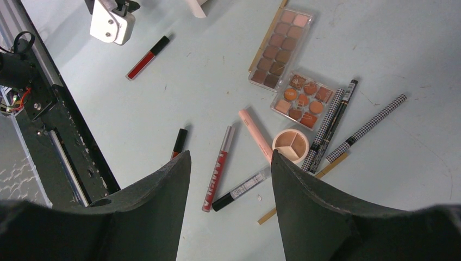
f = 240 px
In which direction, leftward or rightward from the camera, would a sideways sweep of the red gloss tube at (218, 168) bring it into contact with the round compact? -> Rightward.
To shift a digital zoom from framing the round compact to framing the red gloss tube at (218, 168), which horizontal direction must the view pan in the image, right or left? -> Left.
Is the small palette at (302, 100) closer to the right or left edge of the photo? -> Right.
